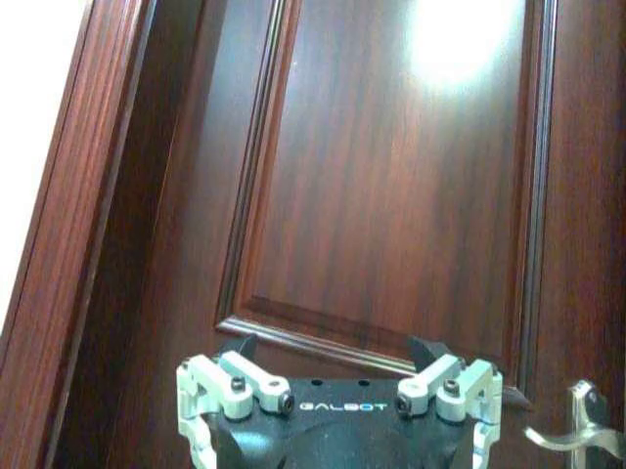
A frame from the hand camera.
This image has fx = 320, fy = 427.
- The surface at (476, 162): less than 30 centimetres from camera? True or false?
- false
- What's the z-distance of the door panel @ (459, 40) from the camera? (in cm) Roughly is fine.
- It's roughly 46 centimetres from the lens.
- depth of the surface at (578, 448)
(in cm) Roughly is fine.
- The surface at (578, 448) sits about 36 centimetres away.
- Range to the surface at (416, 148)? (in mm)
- The depth is 445 millimetres.
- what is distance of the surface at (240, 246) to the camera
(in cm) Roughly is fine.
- Roughly 43 centimetres from the viewpoint.
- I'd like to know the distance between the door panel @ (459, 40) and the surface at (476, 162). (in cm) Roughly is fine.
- Roughly 14 centimetres.
